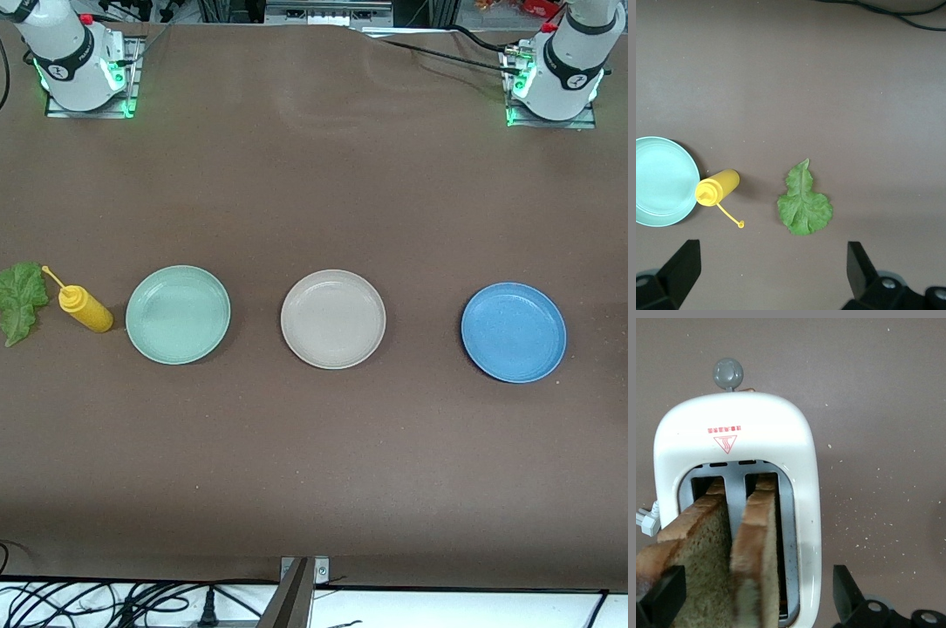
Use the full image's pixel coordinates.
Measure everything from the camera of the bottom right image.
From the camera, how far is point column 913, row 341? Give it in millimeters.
330 mm.
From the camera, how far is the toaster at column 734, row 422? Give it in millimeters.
177 mm.
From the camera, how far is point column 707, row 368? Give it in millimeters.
321 mm.
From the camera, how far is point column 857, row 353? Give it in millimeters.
329 mm.
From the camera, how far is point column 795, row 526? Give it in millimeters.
197 mm.
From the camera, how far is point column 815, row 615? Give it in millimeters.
218 mm.
